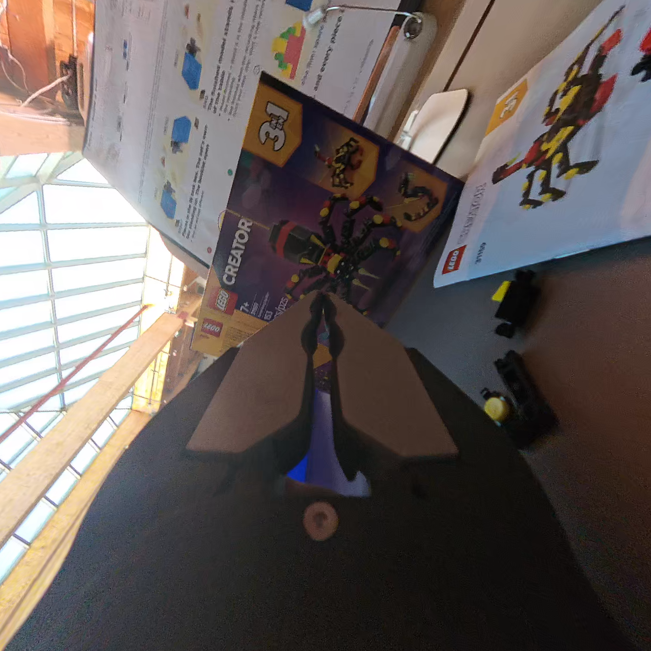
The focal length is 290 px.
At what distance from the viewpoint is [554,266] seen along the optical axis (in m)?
0.107

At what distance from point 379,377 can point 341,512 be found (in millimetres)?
40

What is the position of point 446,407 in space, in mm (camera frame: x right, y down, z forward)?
(32, 22, 76)

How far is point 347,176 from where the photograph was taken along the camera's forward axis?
17.4cm

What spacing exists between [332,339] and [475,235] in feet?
0.331

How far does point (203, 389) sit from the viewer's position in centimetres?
8.0

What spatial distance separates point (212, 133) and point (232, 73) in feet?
0.175

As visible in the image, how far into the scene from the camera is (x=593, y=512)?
7.2cm

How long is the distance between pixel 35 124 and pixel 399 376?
11.077 feet

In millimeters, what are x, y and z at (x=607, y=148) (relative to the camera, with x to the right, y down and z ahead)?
(97, -61, 98)

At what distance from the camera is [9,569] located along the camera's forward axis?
4.723m

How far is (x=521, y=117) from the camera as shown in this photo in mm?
155

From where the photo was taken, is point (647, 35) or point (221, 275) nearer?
point (647, 35)

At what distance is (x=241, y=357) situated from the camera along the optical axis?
0.298 ft

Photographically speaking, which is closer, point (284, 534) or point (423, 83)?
point (284, 534)

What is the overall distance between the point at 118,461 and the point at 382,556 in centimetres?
5.7

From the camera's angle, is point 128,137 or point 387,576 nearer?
point 387,576

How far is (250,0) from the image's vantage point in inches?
9.07

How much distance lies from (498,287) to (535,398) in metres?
0.056

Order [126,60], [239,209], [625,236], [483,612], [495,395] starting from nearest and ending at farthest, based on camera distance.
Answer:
1. [483,612]
2. [625,236]
3. [495,395]
4. [239,209]
5. [126,60]

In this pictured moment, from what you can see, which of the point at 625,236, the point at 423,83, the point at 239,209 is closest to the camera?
the point at 625,236

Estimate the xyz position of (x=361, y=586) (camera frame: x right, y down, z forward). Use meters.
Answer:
(0.005, 0.039, 0.043)

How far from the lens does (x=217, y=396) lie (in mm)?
78
